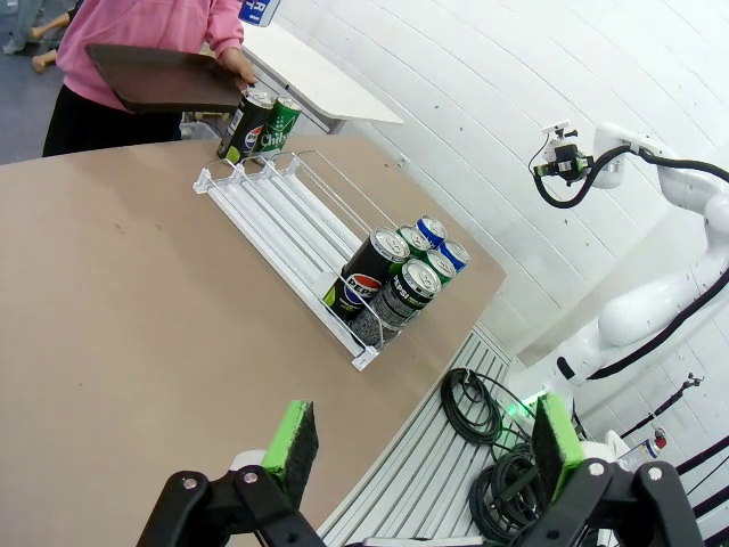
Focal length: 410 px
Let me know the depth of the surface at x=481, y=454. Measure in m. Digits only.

0.783

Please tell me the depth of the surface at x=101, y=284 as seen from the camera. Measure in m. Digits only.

0.398

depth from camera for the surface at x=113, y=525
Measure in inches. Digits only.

10.0

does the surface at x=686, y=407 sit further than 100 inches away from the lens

no

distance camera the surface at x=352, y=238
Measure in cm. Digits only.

74.3

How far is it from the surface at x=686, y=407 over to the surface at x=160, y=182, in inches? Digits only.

93.8

